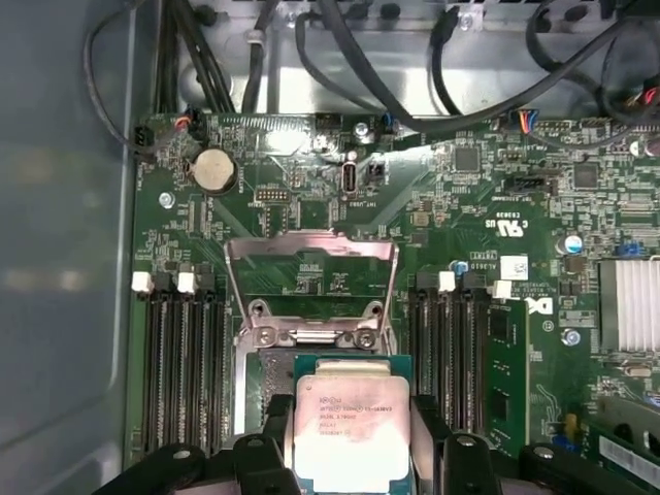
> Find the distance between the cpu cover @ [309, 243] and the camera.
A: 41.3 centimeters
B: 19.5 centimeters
B: 19.5 centimeters
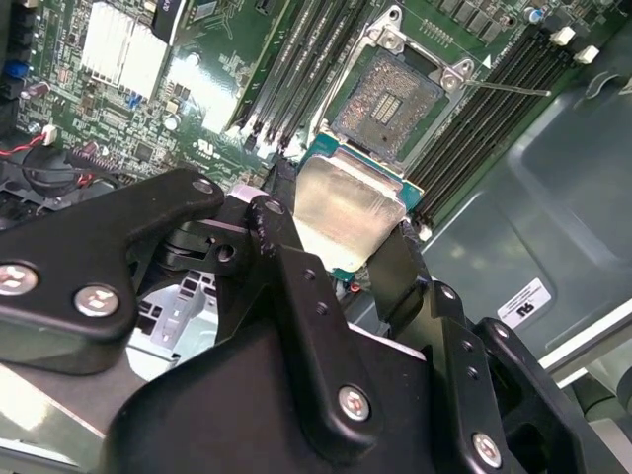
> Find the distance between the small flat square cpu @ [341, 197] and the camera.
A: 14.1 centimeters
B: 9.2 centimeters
A: 14.1 centimeters
